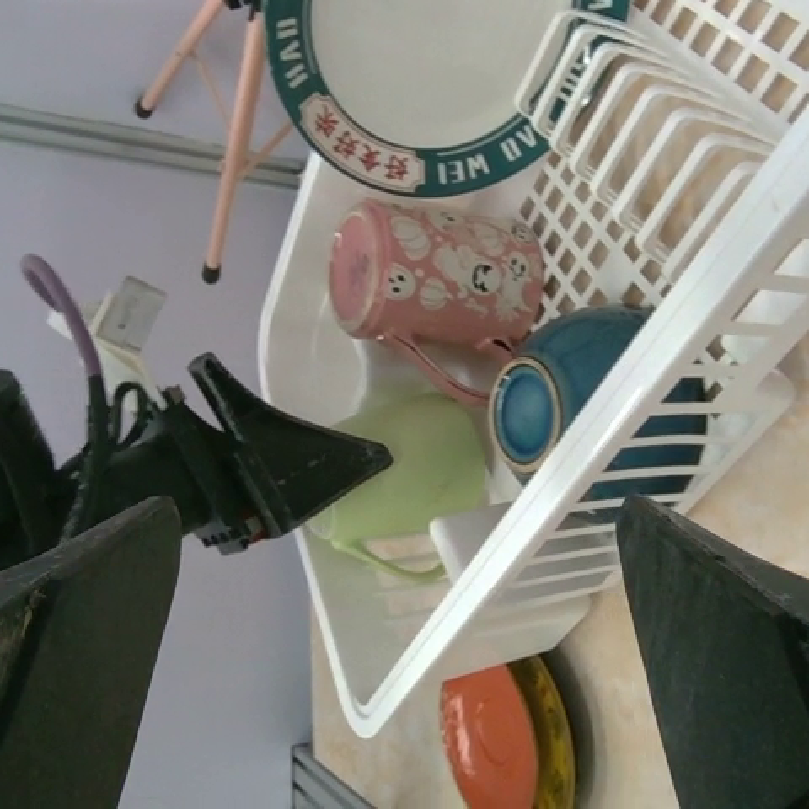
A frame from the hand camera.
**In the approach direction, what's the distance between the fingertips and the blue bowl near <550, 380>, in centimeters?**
About 16.5 cm.

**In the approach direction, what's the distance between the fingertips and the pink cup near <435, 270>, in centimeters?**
About 26.0 cm.

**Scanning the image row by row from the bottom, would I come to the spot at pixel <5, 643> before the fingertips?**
Yes.

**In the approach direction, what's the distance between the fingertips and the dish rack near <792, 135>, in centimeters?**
About 8.7 cm.

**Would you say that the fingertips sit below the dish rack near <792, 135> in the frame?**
Yes.

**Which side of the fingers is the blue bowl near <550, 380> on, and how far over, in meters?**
0.070 m to the right.

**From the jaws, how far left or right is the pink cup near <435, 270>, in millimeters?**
15 mm to the right.

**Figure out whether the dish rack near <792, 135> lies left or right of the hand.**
Right.

